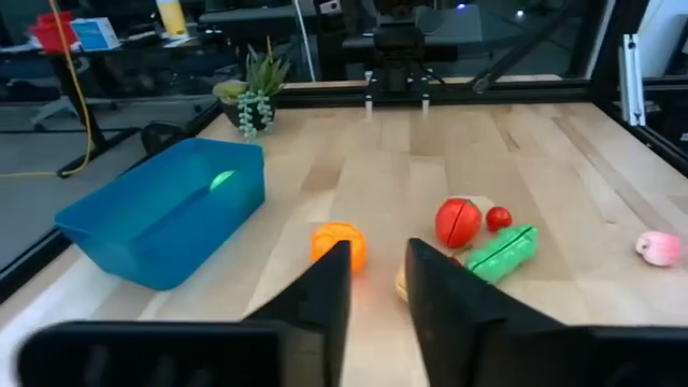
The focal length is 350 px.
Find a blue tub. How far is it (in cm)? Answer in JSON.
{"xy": [156, 240], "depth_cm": 29.1}
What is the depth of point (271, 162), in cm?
52.3
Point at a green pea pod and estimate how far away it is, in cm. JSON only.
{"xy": [496, 259], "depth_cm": 28.8}
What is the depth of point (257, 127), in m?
0.604
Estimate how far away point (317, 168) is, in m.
0.499
